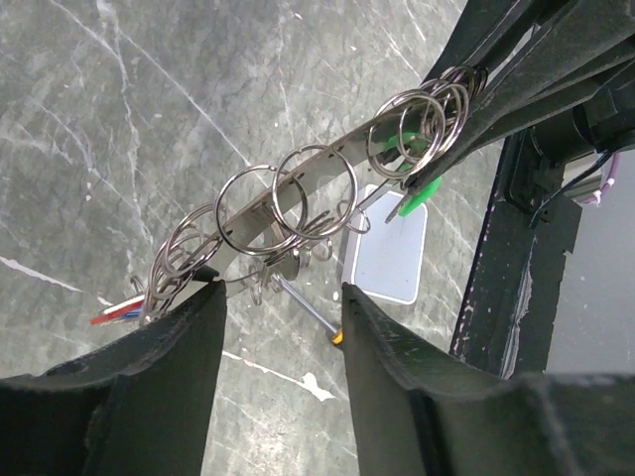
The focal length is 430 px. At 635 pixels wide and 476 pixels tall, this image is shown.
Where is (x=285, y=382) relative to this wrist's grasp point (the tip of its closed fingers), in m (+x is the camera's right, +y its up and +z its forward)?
(-0.016, -0.105, 0.217)

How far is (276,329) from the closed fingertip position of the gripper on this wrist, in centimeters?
23.3

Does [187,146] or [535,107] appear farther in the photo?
[187,146]

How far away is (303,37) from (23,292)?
1.144 feet

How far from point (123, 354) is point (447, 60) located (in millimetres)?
117

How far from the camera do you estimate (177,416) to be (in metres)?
0.090

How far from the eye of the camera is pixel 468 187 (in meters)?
0.484

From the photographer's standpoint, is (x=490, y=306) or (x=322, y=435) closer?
(x=322, y=435)

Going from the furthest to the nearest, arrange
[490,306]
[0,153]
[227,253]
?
[490,306]
[0,153]
[227,253]

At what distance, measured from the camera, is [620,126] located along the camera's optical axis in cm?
42.2

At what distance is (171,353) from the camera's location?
3.37 inches

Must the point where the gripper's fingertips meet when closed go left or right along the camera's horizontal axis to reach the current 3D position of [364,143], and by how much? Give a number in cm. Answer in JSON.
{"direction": "right", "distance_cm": 2.5}

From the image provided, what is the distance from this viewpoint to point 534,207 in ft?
1.650

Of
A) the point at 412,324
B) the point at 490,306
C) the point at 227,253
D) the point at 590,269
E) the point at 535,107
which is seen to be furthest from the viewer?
the point at 590,269

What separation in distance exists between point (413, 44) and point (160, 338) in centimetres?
49.5

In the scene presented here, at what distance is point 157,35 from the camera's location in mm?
385

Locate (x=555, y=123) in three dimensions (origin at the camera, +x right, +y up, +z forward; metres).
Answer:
(0.269, 0.130, 0.494)

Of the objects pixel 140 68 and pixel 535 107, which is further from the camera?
pixel 140 68

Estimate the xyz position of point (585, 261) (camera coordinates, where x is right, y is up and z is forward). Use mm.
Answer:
(323, -28, 526)

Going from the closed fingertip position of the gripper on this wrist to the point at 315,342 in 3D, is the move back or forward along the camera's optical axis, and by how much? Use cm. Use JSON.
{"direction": "forward", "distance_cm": 23.4}

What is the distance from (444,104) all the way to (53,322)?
1.036 ft

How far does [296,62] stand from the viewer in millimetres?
434

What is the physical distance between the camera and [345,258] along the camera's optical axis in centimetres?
40.6

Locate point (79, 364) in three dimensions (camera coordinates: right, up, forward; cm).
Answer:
(-4.5, -2.4, 7.8)

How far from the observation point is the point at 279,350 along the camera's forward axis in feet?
1.212

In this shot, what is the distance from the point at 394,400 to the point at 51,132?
0.368m

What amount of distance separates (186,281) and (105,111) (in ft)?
0.994
